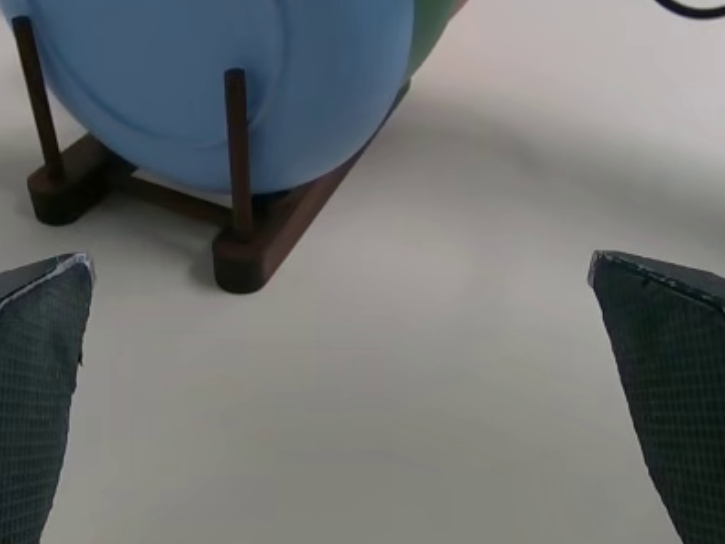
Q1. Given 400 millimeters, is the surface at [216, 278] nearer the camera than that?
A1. yes

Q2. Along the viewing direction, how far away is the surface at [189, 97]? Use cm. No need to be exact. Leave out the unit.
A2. 27

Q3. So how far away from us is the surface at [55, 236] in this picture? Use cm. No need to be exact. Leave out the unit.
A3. 33

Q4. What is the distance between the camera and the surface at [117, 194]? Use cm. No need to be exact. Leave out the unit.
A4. 35

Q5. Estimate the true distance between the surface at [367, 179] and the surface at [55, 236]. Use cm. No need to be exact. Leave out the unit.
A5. 16

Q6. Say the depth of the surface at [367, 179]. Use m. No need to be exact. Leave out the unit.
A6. 0.37

